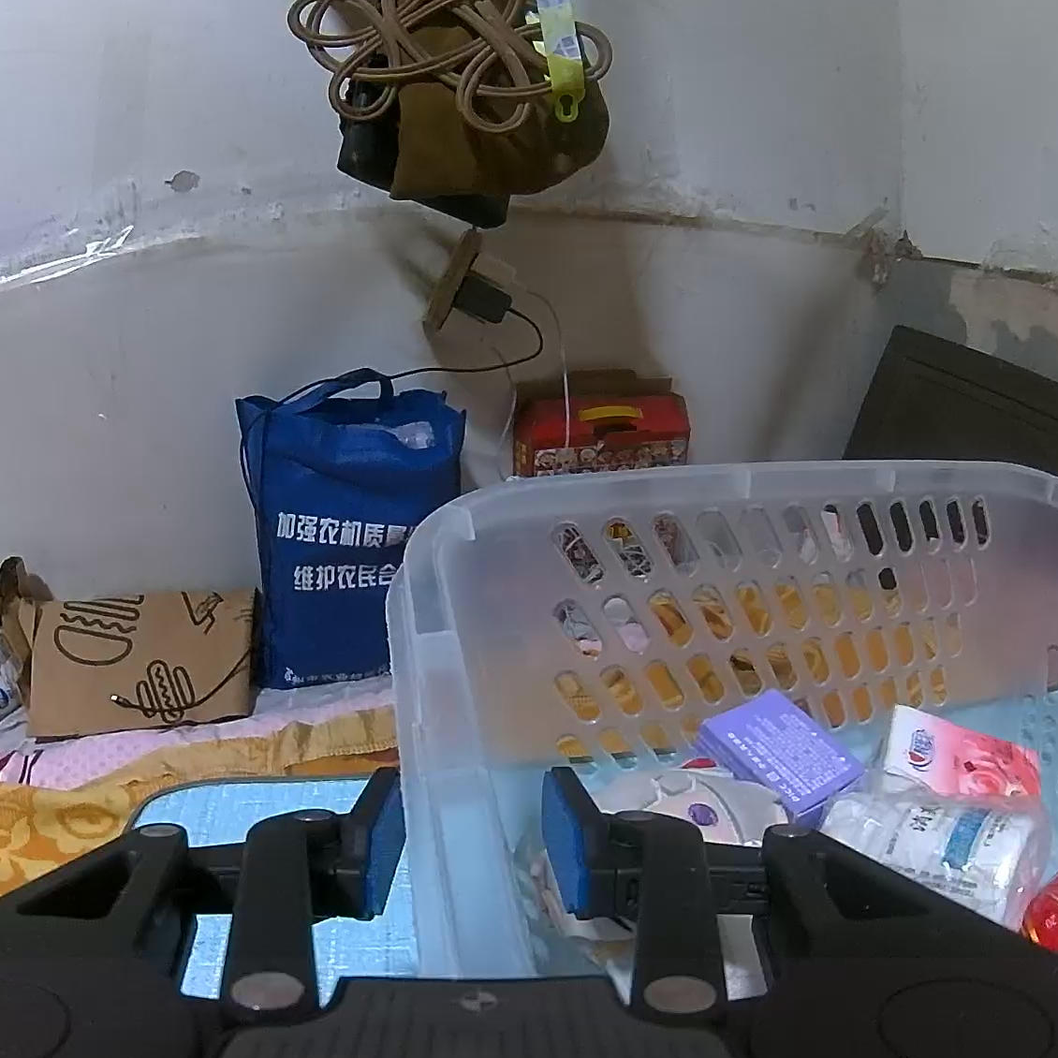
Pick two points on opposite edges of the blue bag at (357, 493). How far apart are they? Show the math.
Real size ≈ 36.3 cm
Edge pixels: (347, 373), (373, 674)
Size in pixels = √((373 - 347)² + (674 - 373)²) = 302 px
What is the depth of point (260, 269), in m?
0.69
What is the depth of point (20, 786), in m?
0.57
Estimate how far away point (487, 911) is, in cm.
10.3
